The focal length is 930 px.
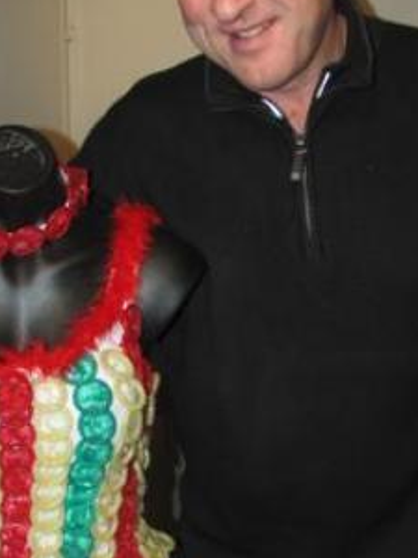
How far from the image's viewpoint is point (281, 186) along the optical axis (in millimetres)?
1109

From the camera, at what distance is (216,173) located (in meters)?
1.13

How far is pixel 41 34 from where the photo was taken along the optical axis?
1971 millimetres

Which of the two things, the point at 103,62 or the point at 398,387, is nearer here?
the point at 398,387

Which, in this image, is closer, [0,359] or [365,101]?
[0,359]

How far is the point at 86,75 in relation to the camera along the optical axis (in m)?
2.14

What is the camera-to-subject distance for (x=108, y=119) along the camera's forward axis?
1.24m

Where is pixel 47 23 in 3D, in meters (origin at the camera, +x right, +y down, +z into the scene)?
(-0.34, -0.53, 2.00)

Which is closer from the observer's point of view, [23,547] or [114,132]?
[23,547]

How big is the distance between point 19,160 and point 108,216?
145 mm

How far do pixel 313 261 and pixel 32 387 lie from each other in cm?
39

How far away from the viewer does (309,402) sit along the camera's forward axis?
1.12 meters

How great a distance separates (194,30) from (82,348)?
399 mm

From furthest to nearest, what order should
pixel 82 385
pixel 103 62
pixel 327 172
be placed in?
pixel 103 62, pixel 327 172, pixel 82 385

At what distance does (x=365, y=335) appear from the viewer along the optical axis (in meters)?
1.11

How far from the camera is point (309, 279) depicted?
1099 mm

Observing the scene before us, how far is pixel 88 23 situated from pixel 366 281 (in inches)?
48.7

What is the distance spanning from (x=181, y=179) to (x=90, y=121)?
1.08 metres

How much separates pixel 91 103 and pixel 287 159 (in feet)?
3.70

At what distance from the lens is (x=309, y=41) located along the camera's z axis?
1069 millimetres

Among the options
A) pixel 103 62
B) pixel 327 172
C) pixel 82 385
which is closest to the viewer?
pixel 82 385

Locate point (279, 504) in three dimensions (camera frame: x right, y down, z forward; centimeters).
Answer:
(9, 29, 115)

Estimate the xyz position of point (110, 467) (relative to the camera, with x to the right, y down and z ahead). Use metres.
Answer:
(-0.10, 0.19, 0.91)
